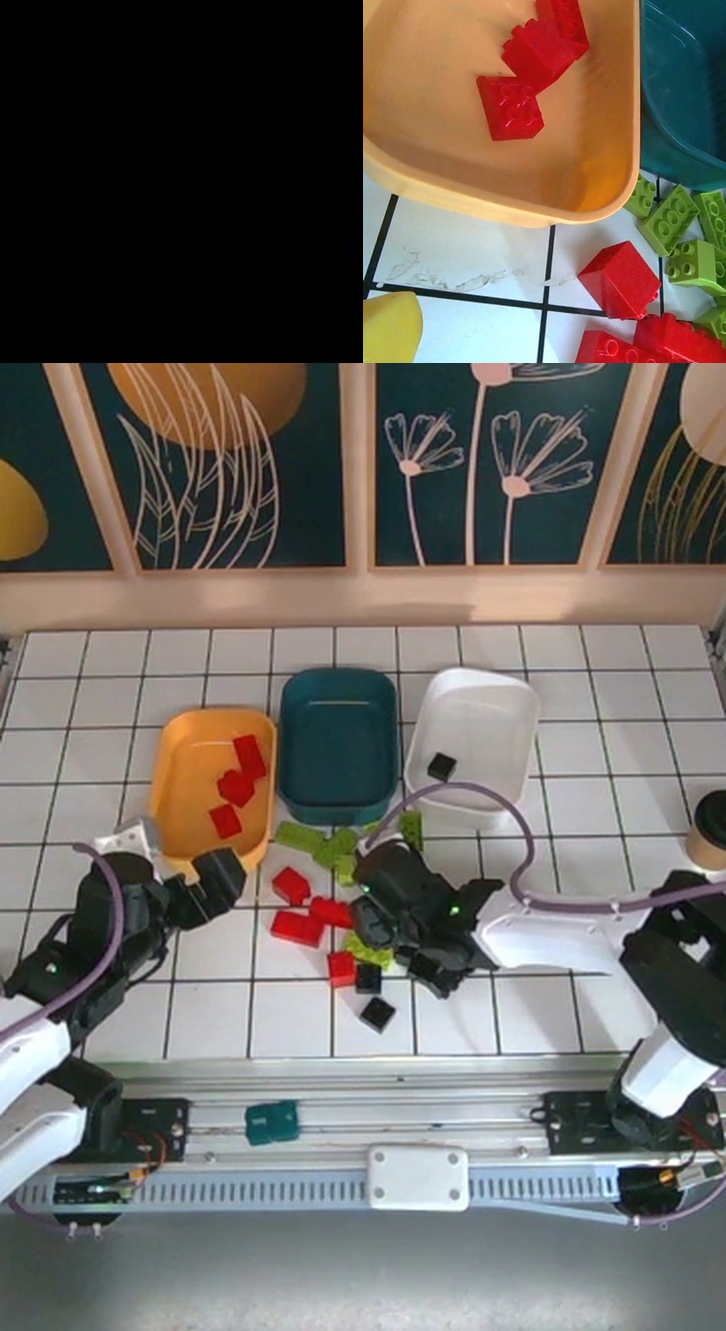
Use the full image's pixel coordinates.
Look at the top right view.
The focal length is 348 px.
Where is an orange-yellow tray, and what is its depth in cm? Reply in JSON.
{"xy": [438, 185], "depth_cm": 14.3}
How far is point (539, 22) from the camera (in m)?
0.25
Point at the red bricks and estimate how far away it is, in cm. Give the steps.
Position in the image: (618, 277)
Endpoints: (599, 253), (645, 314)
Size in the image = √((645 − 599)² + (314 − 253)²) = 76 px
Real size ≈ 4.9 cm
Depth = focal length × real size / size in the image = 348 × 4.9 / 76 = 22.4 cm
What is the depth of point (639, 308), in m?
0.22
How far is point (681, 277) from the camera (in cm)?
27.0
